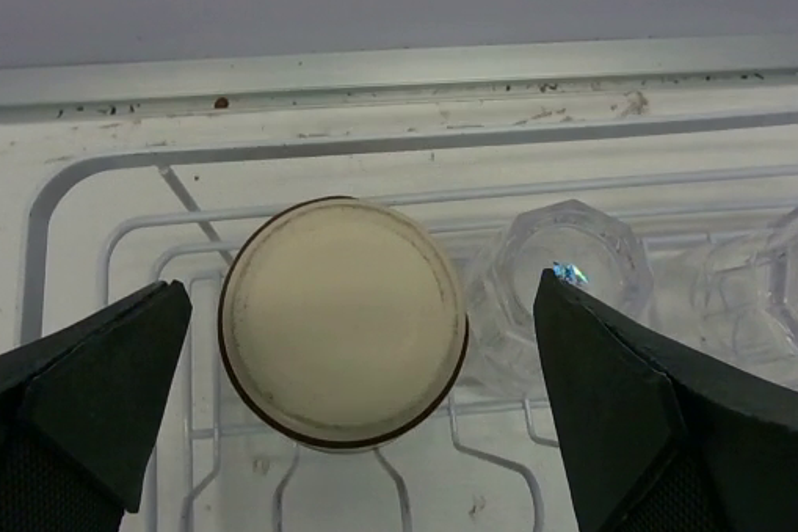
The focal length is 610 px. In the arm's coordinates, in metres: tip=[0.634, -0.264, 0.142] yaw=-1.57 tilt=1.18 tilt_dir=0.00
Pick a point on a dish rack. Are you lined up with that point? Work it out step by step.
Dish rack: pixel (76, 178)
Spot straight below the gripper: (361, 375)
Error right in the image ≈ -0.133 m
Error up in the image ≈ 0.087 m
Image right, in the arm's axes = (cos(yaw), sin(yaw)) = (cos(-1.57), sin(-1.57)) = (0.001, -1.000)
Image up, in the arm's axes = (-sin(yaw), cos(yaw)) = (1.000, 0.001)
Move = error right × image right + error up × image up = -0.133 × (0.001, -1.000) + 0.087 × (1.000, 0.001) = (0.087, 0.133) m
New position = tip + move = (0.634, -0.264) + (0.087, 0.133) = (0.721, -0.131) m
Distance to move = √(0.087² + 0.133²) = 0.159 m
Lined up (within 0.02 m)? 0.159 ≥ 0.02, so no
